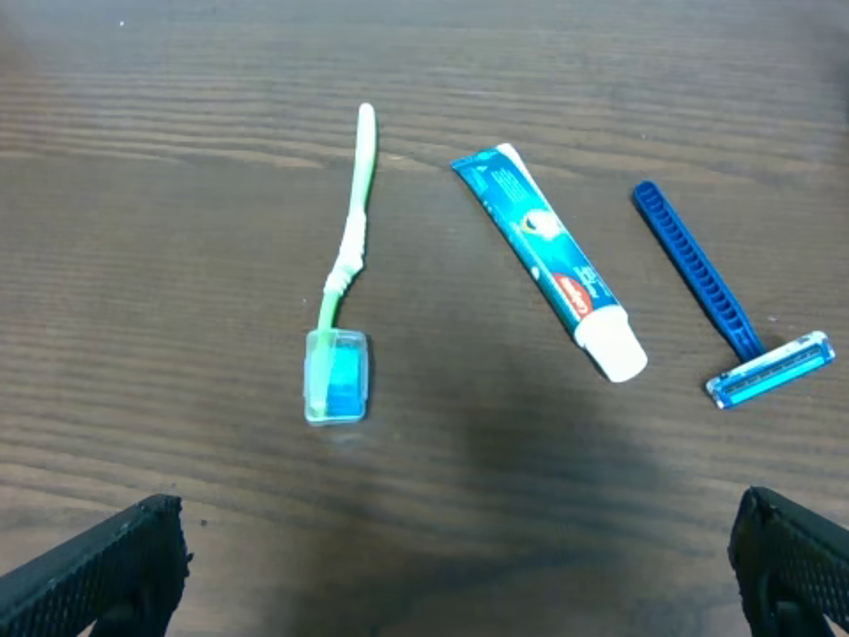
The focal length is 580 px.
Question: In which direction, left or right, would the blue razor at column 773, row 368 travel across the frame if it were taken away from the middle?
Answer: Right.

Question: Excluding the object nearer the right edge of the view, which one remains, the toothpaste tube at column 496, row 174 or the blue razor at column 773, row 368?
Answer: The toothpaste tube.

